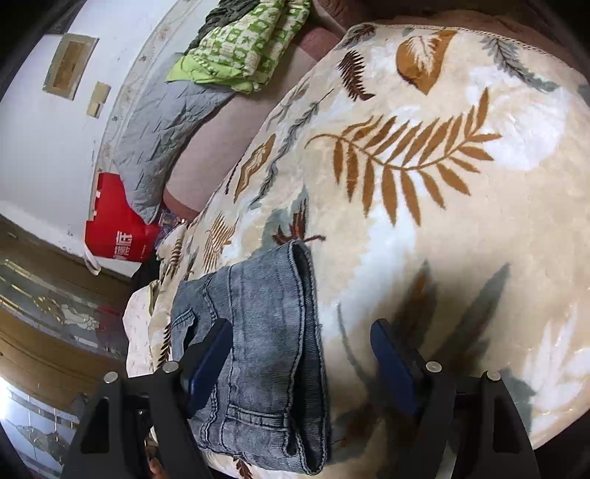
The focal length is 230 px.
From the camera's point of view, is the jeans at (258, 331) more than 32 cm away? No
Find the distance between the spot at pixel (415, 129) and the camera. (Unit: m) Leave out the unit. 0.151
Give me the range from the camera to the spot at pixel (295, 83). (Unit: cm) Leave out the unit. 46.1
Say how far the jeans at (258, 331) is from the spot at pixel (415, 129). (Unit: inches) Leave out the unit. 8.3
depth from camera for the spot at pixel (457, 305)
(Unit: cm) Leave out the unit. 9.5
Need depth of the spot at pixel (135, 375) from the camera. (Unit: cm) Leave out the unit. 53.7
